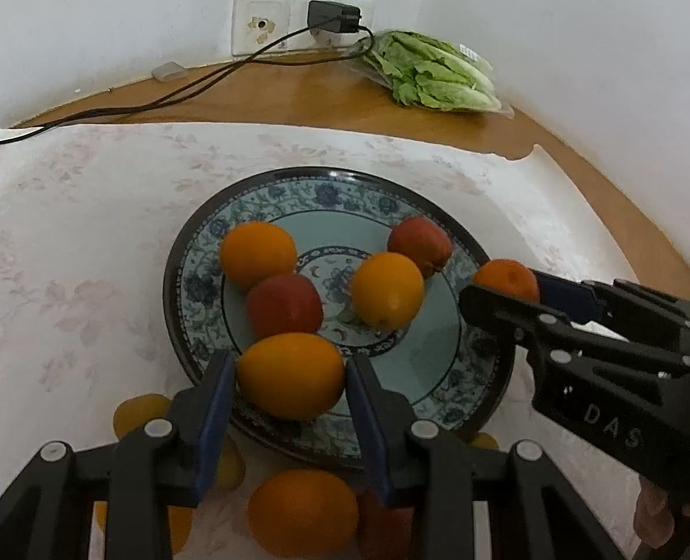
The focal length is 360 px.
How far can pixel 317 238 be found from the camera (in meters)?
0.200

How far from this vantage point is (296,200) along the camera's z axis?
0.210 m

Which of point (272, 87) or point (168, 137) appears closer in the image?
point (168, 137)

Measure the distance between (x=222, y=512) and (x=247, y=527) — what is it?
1.1 cm

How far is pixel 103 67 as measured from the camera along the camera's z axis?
0.272 meters

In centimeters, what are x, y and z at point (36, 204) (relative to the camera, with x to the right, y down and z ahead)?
(-20.1, -5.0, 16.7)

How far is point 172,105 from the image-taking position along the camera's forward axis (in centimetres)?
28.7

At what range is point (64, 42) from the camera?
0.215m

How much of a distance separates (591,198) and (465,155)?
22.4 cm

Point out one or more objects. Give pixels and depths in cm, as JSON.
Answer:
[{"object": "blue-patterned plate", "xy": [303, 180], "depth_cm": 21.4}, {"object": "yellow-orange fruit", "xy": [291, 384], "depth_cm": 11.3}]

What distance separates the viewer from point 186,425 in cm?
7.4

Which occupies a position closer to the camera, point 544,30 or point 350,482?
point 350,482

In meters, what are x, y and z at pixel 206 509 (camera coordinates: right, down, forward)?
(-0.047, 0.086, 0.105)

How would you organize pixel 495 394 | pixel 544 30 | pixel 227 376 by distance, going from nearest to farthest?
pixel 227 376 < pixel 495 394 < pixel 544 30

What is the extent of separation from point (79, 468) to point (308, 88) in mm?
406

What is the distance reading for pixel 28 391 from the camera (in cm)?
10.5

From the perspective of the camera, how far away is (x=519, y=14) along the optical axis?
44.6cm

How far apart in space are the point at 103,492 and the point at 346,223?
0.185 m
